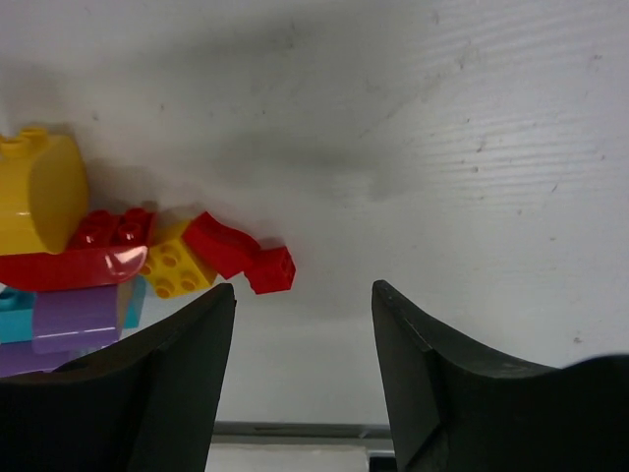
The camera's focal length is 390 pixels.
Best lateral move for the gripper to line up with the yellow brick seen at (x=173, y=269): left.
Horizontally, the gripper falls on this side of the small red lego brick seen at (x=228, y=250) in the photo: right
